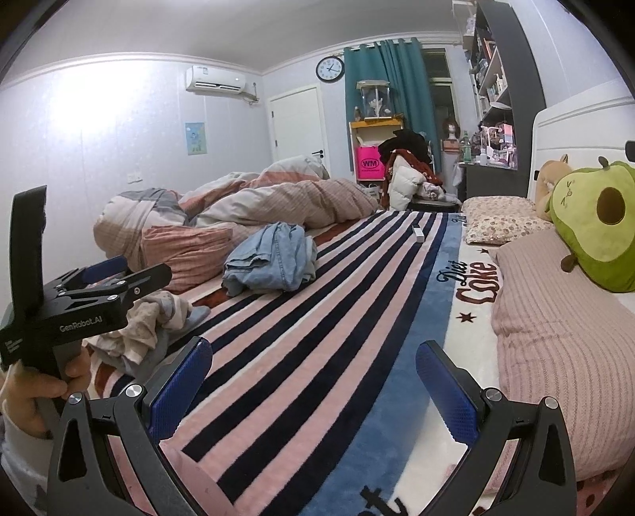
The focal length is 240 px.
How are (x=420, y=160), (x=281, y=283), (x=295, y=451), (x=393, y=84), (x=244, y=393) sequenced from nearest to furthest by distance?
1. (x=295, y=451)
2. (x=244, y=393)
3. (x=281, y=283)
4. (x=420, y=160)
5. (x=393, y=84)

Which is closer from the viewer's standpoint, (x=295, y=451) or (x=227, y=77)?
(x=295, y=451)

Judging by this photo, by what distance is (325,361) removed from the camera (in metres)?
0.355

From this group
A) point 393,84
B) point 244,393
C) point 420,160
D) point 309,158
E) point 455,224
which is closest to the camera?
point 244,393

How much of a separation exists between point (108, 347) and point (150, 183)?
7.801 feet

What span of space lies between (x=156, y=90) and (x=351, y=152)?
248.5 cm

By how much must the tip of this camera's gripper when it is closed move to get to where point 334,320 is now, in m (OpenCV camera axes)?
(0.042, 0.059, 0.329)

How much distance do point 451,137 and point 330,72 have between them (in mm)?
1805

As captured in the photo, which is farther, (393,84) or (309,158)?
(393,84)

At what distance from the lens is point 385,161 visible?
2.053m

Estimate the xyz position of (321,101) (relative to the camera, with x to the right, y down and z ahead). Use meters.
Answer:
(0.136, -2.326, 2.788)

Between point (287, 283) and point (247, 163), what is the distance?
10.308 ft

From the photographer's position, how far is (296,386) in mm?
312

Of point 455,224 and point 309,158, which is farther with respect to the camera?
point 309,158

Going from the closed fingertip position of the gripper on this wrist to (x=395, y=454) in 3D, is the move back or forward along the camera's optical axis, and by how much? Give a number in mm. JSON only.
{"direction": "forward", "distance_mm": 66}

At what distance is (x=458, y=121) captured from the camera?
207.8 cm

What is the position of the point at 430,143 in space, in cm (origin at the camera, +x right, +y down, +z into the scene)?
(135.6, -144.3, 227.4)

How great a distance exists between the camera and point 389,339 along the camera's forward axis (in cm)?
38.6

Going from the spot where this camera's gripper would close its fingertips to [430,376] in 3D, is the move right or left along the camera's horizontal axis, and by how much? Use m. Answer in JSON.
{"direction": "right", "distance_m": 0.051}

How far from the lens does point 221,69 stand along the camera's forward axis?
2.261 m

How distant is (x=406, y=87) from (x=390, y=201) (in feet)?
5.311

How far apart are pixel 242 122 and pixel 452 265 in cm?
338.6

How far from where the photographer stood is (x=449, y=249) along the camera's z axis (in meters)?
0.703

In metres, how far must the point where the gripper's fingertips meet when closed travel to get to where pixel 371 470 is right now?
0.188

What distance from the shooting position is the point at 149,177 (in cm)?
198.3

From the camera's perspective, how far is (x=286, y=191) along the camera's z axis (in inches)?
35.77

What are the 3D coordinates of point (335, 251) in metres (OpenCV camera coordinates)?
(0.081, -0.064, 0.819)
